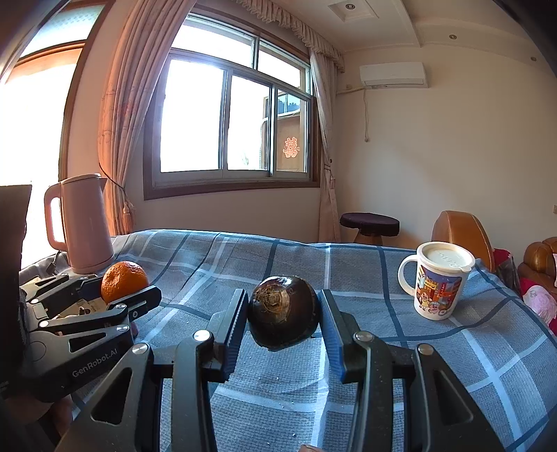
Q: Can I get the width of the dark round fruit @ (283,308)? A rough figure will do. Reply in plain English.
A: Just about 38 mm.
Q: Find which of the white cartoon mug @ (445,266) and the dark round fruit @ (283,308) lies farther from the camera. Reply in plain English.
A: The white cartoon mug is the farther one.
